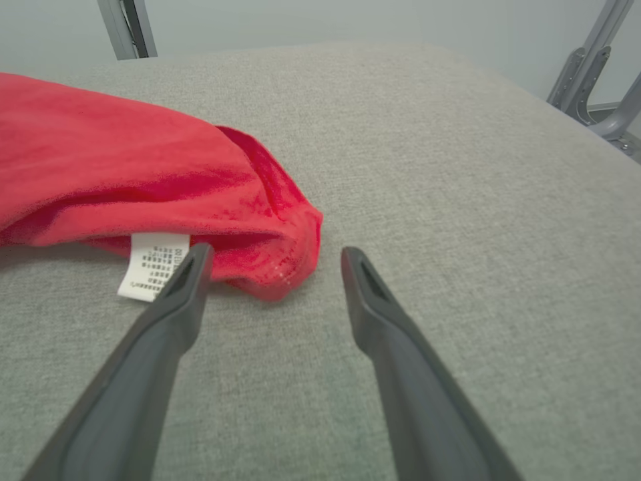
How far away from the viewer does the white care label at pixel x=151, y=265 sit (mm)? Use a full sentence.
Answer: The distance between the lens and the white care label at pixel x=151, y=265 is 124 mm.
Seen from the camera, which is farther off, the point at x=527, y=89 or the point at x=376, y=425? Use a full sentence.
Answer: Checking the point at x=527, y=89 against the point at x=376, y=425, the farther from the camera turns out to be the point at x=527, y=89.
Determine whether the point at x=453, y=72 is positioned farther from the camera than the point at x=465, y=25.
Answer: no
